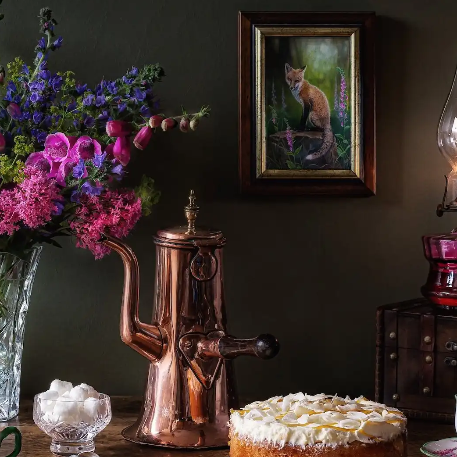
Input: Quick one: depth of the copper coffee pot? In m, please.
Output: It's about 1.61 m away.
Input: how far away is the spot at x=409, y=399 from the camera in this shot
In m, please.
Output: Close to 1.71 m.
Input: Which is closer: the spot at x=82, y=308, the spot at x=382, y=427?
Output: The spot at x=382, y=427 is in front.
Input: Give me the depth of the cake. In m, please.
Output: It's 1.38 m away.
Input: The spot at x=168, y=13 — depth? In m, please.
Output: I'd estimate 1.85 m.
Input: Measure the copper coffee pot @ x=185, y=339 to the cake @ x=317, y=441, straight line. In m, please.
Output: 0.28 m or so.
